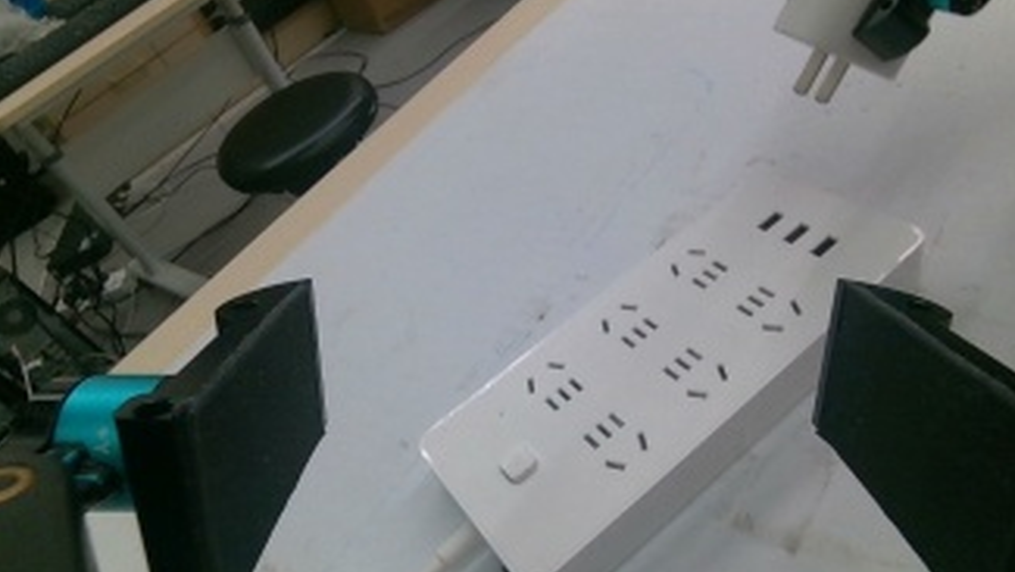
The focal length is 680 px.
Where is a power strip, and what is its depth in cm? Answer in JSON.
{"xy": [598, 432], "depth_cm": 26.0}
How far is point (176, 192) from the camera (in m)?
2.205
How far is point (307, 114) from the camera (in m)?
1.197
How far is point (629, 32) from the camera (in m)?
0.531
